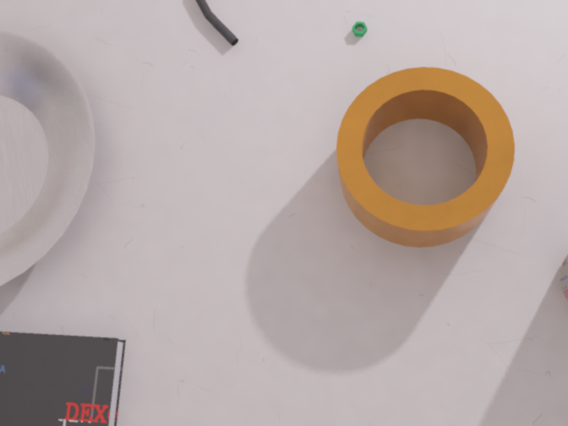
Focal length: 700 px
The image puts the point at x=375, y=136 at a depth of 491 millimetres.
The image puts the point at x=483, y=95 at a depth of 440 millimetres.
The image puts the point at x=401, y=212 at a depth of 428 millimetres.
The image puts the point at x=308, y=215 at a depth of 484 millimetres.
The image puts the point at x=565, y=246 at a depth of 459 millimetres.
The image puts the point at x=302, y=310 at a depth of 467 millimetres.
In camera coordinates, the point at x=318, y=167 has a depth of 492 millimetres.
